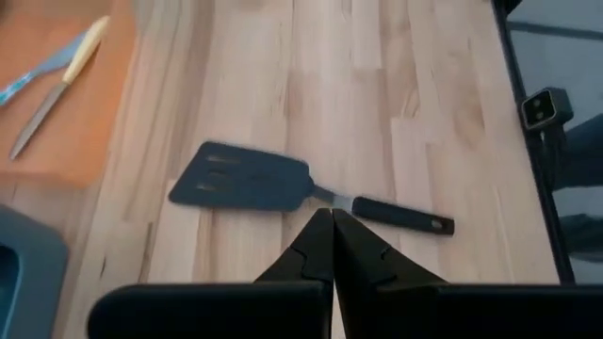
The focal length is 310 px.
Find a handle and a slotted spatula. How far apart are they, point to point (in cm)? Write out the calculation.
Handle: at (378, 211), depth ≈ 34.9 cm
Slotted spatula: at (236, 177), depth ≈ 35.0 cm
Difference in the image plane ≈ 16.7 cm
Depth difference = 35.0 − 34.9 = 0.1 cm
Total distance = √(difference in the image plane² + depth difference²) = √(16.7² + 0.1²) = 16.7 cm
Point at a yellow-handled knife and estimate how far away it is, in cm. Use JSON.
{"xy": [97, 29], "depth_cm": 39.4}
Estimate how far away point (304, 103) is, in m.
0.404
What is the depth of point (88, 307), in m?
0.299
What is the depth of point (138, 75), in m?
0.391
